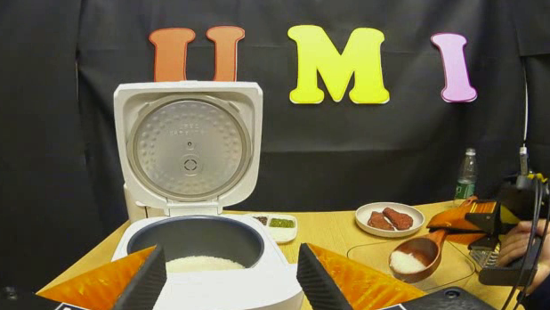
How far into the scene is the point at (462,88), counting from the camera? 86.9 cm.
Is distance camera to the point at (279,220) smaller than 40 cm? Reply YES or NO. NO.
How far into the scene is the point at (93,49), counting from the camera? 76.9 cm.
